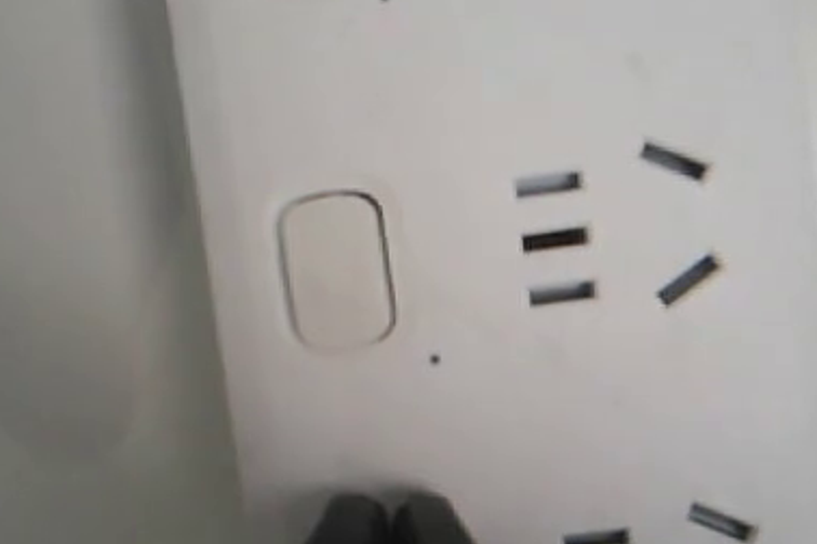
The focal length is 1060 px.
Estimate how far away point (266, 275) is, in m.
0.122
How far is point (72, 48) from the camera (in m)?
0.136
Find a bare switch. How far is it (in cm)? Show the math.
Position in the image: (338, 270)
Opposite edges: (326, 193), (348, 351)
Apparent size = √((348 − 326)² + (351 − 193)²) = 160 px
Real size ≈ 1.8 cm
Distance = focal length × real size / apparent size = 1060 × 1.8 / 160 = 11.9 cm
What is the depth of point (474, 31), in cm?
12.0
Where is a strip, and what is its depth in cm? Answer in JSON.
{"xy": [554, 381], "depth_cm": 12.2}
